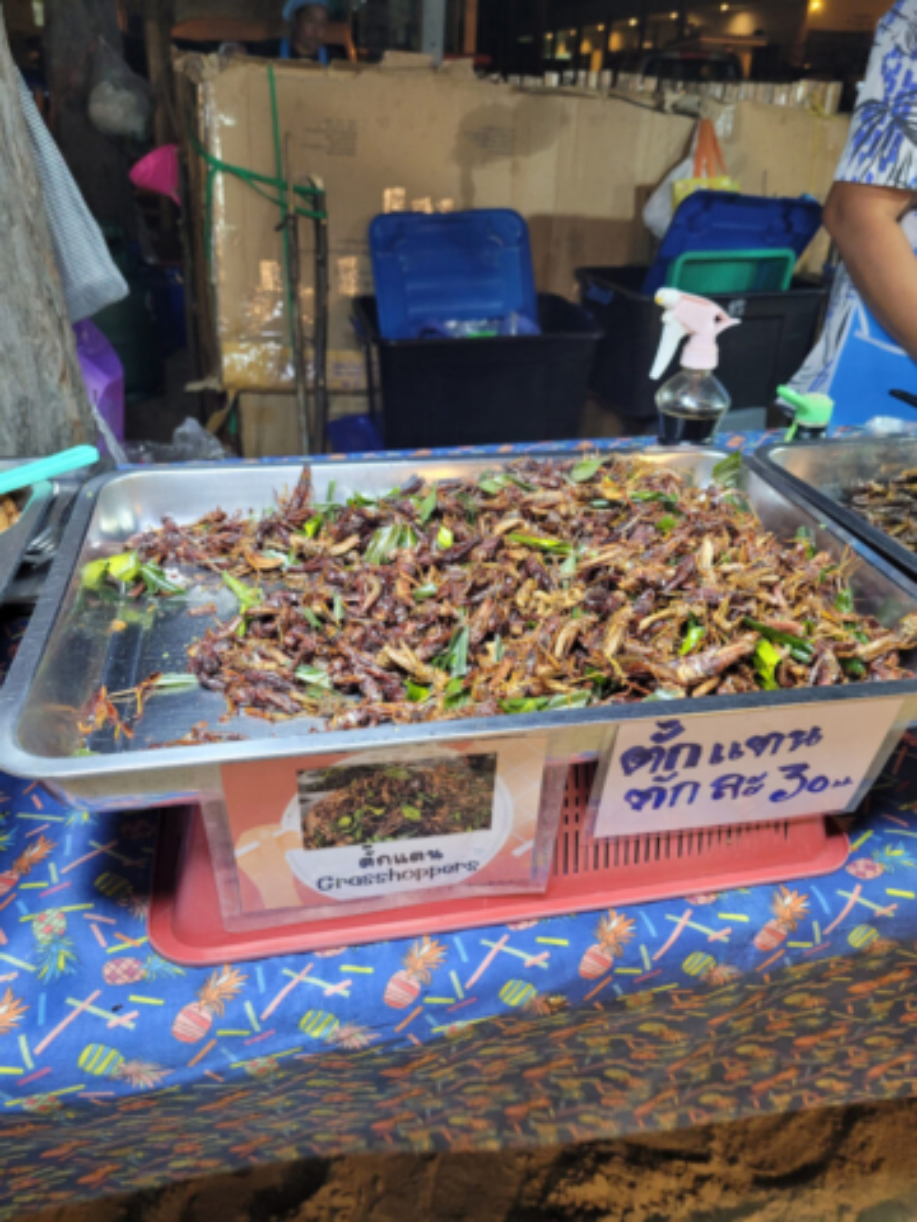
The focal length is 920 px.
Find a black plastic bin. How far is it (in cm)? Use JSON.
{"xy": [480, 380], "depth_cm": 135.0}
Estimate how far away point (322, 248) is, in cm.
151.9
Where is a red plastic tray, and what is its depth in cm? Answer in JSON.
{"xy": [564, 892], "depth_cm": 56.6}
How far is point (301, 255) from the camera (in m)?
1.563
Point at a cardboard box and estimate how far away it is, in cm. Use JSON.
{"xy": [441, 169], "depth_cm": 156.9}
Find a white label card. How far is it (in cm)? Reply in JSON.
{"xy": [739, 767], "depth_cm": 54.3}
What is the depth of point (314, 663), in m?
0.615
